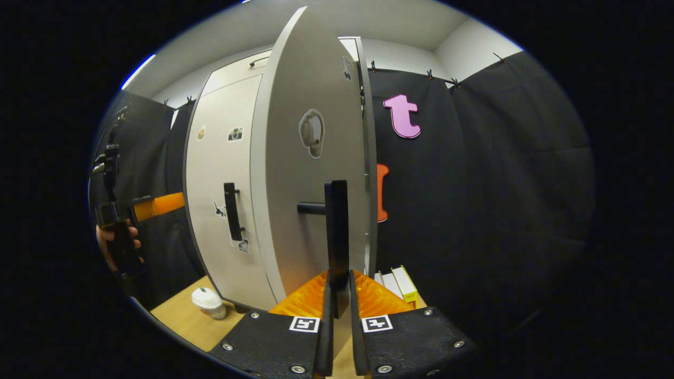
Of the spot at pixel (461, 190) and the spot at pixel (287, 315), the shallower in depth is the spot at pixel (287, 315).
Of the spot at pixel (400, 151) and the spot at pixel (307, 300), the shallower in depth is the spot at pixel (307, 300).
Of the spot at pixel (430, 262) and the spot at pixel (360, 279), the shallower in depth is the spot at pixel (360, 279).
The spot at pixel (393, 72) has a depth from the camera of 22.9 inches.
